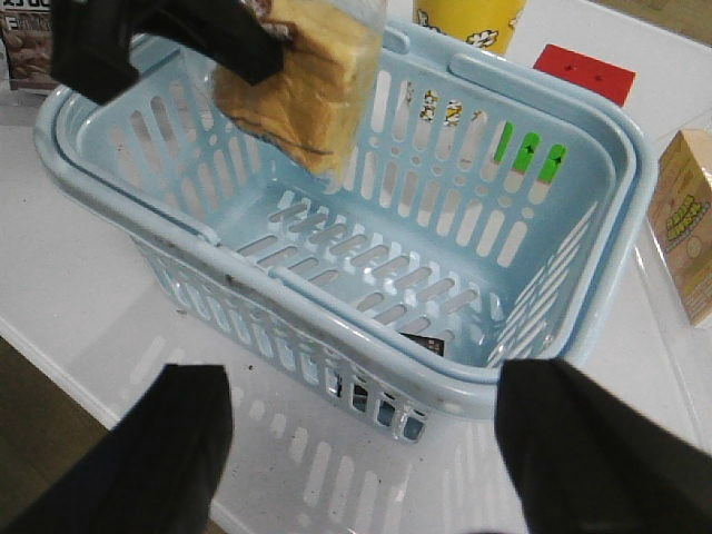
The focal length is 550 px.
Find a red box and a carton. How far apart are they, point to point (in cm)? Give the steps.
Red box: pixel (584, 72), depth ≈ 51.8 cm
Carton: pixel (684, 223), depth ≈ 47.0 cm
Offset across the image ≈ 15.7 cm
Depth offset = 51.8 − 47.0 = 4.8 cm
Total distance = √(offset across the image² + depth offset²) = √(15.7² + 4.8²) = 16.4 cm
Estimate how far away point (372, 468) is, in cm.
38.3
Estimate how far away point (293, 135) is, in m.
0.289
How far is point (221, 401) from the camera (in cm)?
10.4
